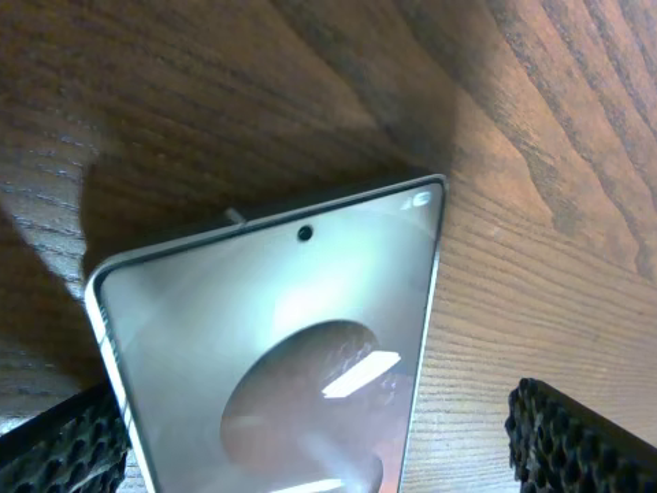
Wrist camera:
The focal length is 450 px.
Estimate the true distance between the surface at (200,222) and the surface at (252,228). 1.1 centimetres
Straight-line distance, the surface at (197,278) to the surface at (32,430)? 3.4 centimetres
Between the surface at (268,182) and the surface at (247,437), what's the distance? 5.8 centimetres
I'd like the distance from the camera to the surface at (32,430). 6.7 centimetres
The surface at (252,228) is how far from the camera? 8.2 centimetres
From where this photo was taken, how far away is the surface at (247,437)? 10.1 centimetres
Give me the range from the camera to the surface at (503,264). 14.9 centimetres
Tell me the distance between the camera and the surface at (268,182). 9.1 centimetres
